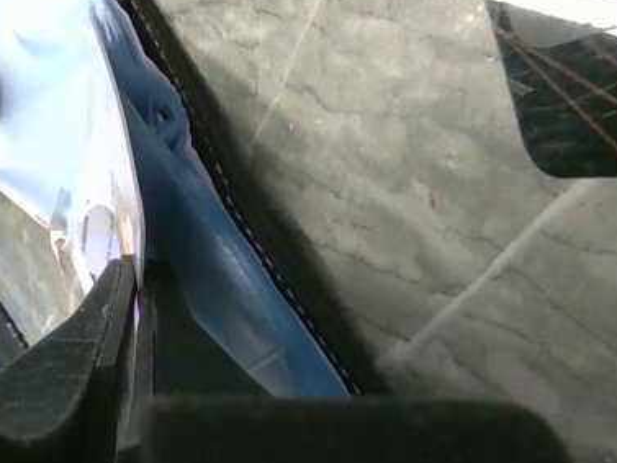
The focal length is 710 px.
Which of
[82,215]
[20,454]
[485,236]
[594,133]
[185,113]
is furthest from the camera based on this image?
[82,215]

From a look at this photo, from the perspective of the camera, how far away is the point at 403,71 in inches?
3.54

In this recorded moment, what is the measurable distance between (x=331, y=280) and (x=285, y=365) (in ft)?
0.06

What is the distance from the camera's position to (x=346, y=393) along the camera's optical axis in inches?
4.80

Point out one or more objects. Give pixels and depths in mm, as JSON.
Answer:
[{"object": "holder", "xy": [233, 220], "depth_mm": 124}, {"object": "thin credit card", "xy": [126, 223], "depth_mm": 133}]

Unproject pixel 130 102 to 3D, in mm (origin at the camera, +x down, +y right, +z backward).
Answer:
(-24, -33, -126)

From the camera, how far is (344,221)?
0.366 ft

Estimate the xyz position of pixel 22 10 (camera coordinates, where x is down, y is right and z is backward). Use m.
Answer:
(-0.048, -0.061, -0.142)

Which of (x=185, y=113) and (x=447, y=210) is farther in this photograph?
(x=185, y=113)

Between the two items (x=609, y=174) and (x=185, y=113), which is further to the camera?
(x=185, y=113)

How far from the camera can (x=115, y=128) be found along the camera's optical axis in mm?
128

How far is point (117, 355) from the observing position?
9.0 cm

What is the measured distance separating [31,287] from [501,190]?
9.83 inches

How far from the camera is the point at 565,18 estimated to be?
0.07 meters

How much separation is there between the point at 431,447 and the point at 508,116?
0.184 ft

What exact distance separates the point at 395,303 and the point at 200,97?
0.164 feet

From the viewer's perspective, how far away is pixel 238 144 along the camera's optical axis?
0.12m

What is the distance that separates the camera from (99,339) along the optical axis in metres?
0.09
